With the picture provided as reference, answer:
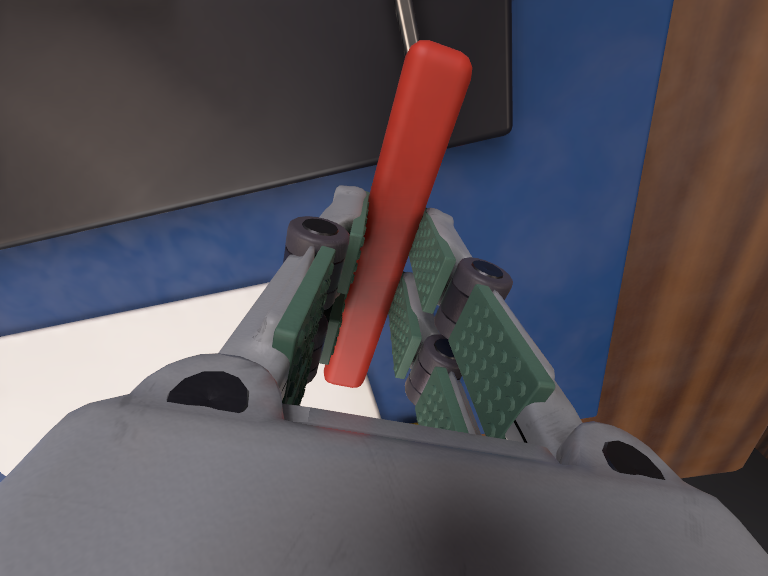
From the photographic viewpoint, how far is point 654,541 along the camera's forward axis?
3.5 cm

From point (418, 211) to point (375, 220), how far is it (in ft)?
0.054

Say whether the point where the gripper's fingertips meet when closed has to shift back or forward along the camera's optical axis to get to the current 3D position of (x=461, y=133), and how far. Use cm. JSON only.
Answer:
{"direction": "forward", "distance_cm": 4.8}

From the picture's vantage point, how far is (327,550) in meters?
0.027

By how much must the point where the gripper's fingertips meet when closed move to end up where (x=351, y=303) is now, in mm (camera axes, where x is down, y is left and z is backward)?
(12, 12, -15)

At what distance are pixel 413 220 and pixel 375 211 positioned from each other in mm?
15

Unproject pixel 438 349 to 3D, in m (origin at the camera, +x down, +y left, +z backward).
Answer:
(0.019, -0.017, -0.105)

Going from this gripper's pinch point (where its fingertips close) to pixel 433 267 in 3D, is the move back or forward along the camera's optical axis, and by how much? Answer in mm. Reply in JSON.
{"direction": "back", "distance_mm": 26}

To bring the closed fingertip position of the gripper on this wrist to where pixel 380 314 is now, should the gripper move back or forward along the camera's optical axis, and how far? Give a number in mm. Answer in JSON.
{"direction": "forward", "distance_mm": 18}

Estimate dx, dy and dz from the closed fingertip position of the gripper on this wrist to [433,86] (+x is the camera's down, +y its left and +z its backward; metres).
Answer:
(-0.057, -0.017, 0.026)

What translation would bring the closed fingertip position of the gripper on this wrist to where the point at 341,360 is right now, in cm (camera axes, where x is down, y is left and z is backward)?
(4.0, 1.9, -3.1)

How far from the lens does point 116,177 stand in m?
0.183

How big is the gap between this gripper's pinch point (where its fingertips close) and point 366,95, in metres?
0.099

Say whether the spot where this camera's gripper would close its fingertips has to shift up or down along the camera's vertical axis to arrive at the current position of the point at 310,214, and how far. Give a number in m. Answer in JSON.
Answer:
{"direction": "up", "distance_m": 0.040}

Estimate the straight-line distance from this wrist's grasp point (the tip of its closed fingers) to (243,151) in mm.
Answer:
112

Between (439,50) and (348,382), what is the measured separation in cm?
14.1

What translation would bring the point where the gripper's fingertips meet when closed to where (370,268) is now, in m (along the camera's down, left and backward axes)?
(-0.003, 0.004, -0.006)

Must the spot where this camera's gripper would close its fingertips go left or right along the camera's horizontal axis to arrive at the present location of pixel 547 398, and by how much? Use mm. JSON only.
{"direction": "right", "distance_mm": 31}

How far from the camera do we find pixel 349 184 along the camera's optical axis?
0.199 m

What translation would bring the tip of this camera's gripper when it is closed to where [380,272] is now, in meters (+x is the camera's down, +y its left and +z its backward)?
(-0.001, 0.000, -0.007)
